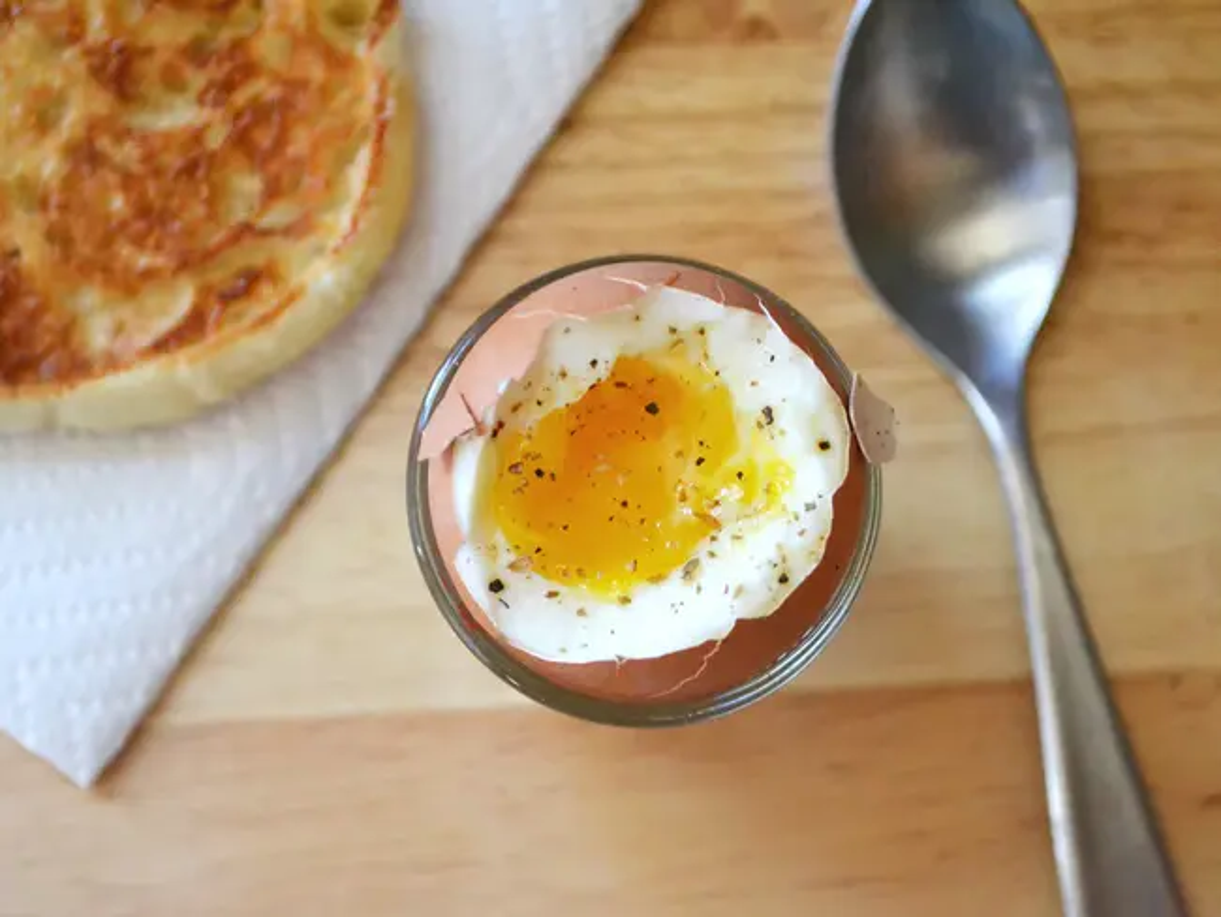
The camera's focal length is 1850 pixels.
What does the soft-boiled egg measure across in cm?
4.4cm.
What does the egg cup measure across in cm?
5.0cm.
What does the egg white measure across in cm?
4.3cm.
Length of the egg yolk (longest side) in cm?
3.1cm.
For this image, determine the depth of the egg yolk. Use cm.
20.0cm.
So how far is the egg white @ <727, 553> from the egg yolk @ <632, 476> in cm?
1.4cm.
